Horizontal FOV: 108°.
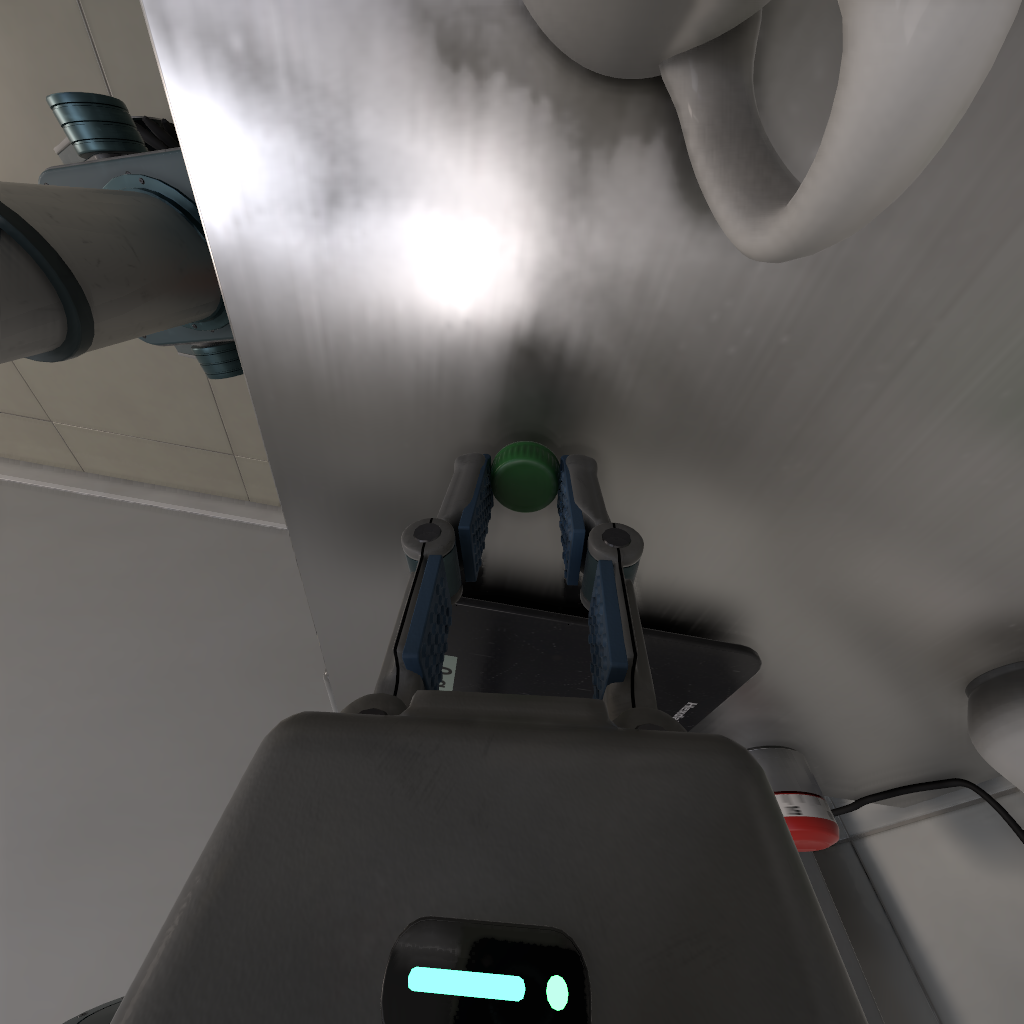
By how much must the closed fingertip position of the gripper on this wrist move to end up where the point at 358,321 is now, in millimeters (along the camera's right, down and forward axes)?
(-61, -67, 0)

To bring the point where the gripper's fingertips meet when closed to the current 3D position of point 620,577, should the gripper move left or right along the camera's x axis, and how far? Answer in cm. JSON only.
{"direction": "right", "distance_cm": 2.2}

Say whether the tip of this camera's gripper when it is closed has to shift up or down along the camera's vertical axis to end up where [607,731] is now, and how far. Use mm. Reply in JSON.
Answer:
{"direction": "down", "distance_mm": 35}

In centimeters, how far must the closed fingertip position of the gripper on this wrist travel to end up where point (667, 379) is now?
7.2

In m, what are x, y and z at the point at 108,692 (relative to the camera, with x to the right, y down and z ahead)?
(-0.941, 0.421, 0.863)

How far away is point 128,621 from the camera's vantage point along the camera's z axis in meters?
0.995

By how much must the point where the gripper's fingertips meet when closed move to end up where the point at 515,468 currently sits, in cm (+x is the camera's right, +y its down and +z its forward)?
(-0.3, -1.2, -0.4)

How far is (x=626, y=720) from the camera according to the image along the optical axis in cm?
6.4

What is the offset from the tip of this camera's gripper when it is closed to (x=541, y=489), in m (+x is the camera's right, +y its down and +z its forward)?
(0.006, -0.005, 0.001)

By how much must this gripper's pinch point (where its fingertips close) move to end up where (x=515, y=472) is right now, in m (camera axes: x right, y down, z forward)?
(-0.003, -0.011, -0.003)

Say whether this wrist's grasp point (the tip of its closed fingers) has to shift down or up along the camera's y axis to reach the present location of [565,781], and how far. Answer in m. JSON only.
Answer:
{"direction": "down", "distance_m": 0.037}

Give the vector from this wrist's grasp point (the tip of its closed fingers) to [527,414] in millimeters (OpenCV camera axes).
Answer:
(2, -37, 18)

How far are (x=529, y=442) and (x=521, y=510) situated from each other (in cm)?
2.6

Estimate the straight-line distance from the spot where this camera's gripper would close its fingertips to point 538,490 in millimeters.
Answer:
7

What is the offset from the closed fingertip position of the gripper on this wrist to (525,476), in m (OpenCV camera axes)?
(0.000, -0.009, -0.002)

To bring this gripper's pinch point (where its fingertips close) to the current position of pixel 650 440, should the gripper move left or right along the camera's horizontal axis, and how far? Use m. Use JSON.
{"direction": "right", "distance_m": 0.054}

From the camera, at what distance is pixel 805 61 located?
0.301ft

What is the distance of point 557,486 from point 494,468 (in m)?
0.024

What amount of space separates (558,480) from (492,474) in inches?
0.96

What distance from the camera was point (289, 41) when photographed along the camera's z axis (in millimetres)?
96
